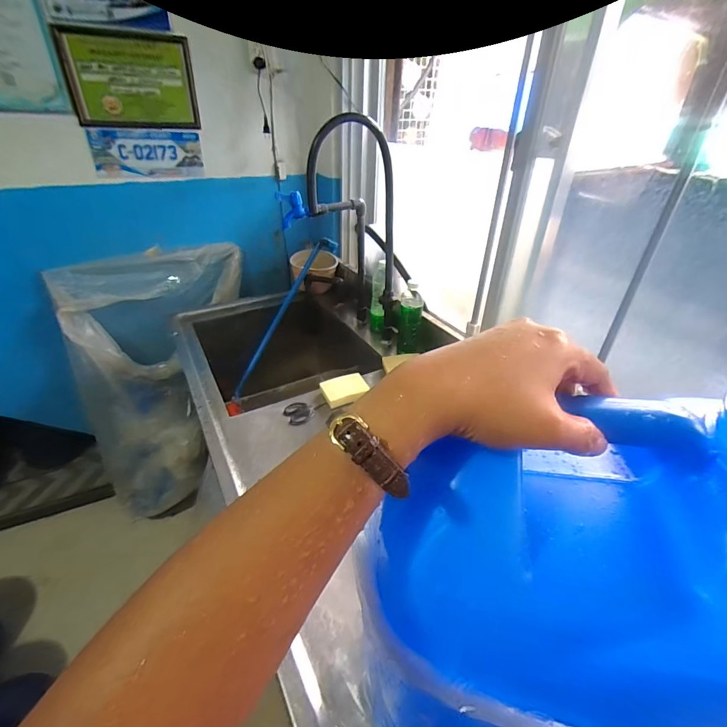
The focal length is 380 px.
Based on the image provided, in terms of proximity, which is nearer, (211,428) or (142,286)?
(211,428)

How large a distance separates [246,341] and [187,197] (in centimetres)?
53.4

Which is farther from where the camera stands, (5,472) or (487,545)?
(5,472)

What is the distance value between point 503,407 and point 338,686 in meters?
0.443

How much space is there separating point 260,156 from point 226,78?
215mm

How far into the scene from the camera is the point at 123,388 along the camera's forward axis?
1242 millimetres

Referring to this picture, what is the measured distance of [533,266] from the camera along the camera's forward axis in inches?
31.63

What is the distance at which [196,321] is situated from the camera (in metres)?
1.151

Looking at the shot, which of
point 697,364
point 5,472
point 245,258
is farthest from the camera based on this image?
point 5,472

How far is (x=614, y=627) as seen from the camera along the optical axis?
0.673ft

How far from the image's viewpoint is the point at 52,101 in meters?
0.997

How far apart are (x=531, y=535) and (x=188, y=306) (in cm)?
131.2

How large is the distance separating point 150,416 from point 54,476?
26.34 inches

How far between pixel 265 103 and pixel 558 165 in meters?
0.876

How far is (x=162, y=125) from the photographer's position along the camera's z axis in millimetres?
1129

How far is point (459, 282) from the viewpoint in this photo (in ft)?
3.613

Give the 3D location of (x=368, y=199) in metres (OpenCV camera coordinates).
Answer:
(0.017, -0.566, 1.313)

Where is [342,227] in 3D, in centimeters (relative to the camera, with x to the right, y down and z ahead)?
(-7.5, -48.7, 136.6)

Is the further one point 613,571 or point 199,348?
point 199,348

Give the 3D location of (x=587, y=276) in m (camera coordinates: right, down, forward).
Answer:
(0.416, -0.162, 0.706)

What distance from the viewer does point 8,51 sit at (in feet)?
2.960

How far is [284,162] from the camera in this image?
1317 millimetres

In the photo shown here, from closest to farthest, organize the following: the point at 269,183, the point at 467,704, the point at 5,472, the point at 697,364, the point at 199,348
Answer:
1. the point at 467,704
2. the point at 697,364
3. the point at 199,348
4. the point at 269,183
5. the point at 5,472
